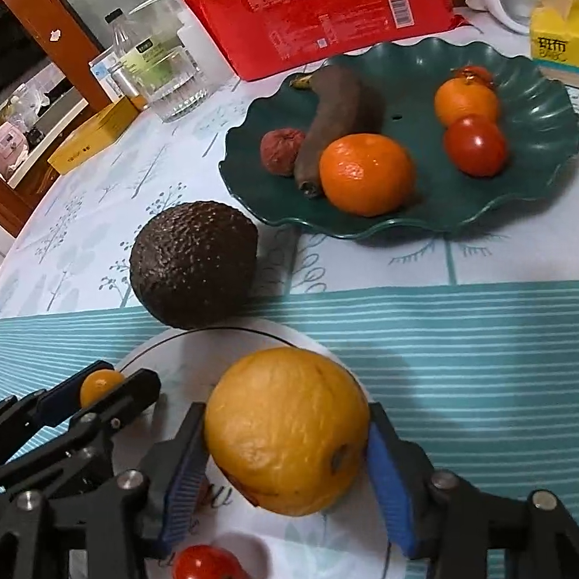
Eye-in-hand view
Question: gripper aperture needed for the yellow fruit at <285, 425>?
[a] 4.9 cm [b] 10.4 cm [c] 2.3 cm
Answer: a

Question: Check which of the white plate at <328, 573> and the green plate at <539, 122> is farther from the camera.
[a] the white plate [b] the green plate
Answer: b

